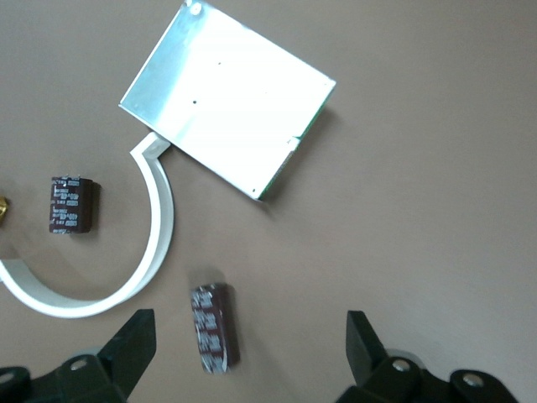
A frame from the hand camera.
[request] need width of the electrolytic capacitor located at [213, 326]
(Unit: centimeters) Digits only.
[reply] 3.1
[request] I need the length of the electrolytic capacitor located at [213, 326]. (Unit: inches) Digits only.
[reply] 2.6
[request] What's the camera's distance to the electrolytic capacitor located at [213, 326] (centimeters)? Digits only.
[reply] 24.4
